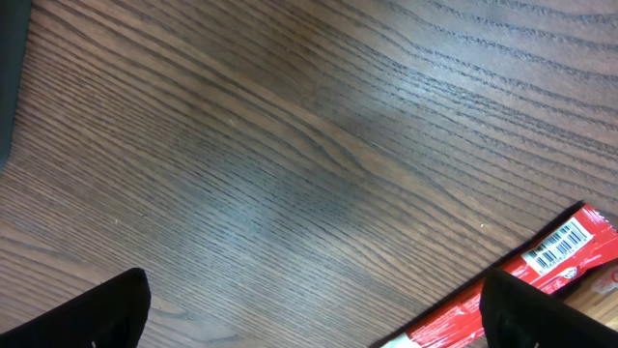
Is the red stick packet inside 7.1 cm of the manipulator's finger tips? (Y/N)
N.

